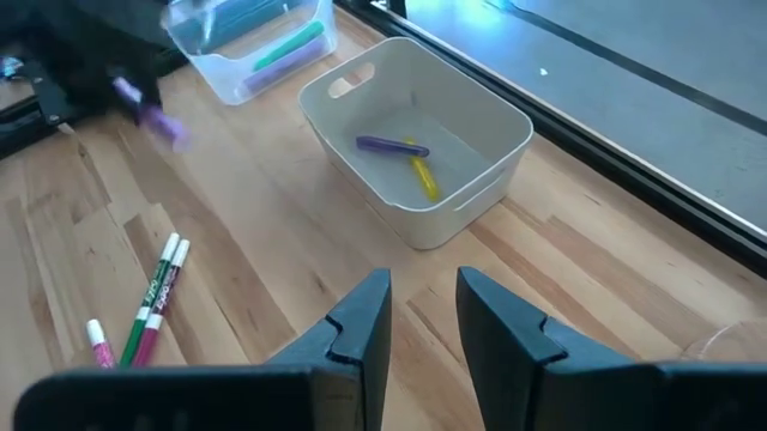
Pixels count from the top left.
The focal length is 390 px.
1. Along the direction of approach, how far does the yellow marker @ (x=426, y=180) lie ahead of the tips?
282 mm
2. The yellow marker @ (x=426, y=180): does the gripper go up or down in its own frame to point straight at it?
down
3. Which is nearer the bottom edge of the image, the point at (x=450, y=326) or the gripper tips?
the point at (x=450, y=326)
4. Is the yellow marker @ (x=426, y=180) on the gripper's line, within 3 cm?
no
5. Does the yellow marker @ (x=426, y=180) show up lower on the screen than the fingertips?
no
